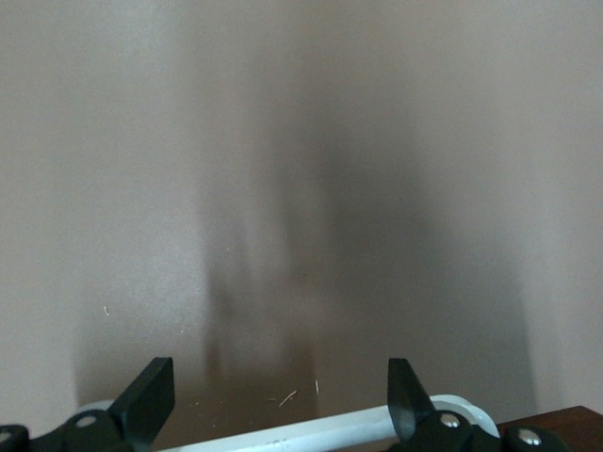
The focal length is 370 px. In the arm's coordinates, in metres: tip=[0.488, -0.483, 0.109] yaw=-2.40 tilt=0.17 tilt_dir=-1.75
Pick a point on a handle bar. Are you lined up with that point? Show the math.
Handle bar: at (311, 432)
Spot straight below the gripper: (270, 312)
Error right in the picture ≈ 0.009 m
Error up in the picture ≈ -0.017 m
Picture right, in the arm's axes = (cos(yaw), sin(yaw)) = (cos(-2.40), sin(-2.40)) = (-0.737, -0.675)
Picture up, in the arm's axes = (-sin(yaw), cos(yaw)) = (0.675, -0.737)
Move = error right × picture right + error up × picture up = 0.009 × (-0.737, -0.675) + (-0.017) × (0.675, -0.737) = (-0.018, 0.006) m
New position = tip + move = (0.488, -0.483) + (-0.018, 0.006) = (0.470, -0.477) m
Length of the move = √((-0.018)² + 0.006²) = 0.019 m
Lined up (within 0.02 m)? 0.019 < 0.02, so yes
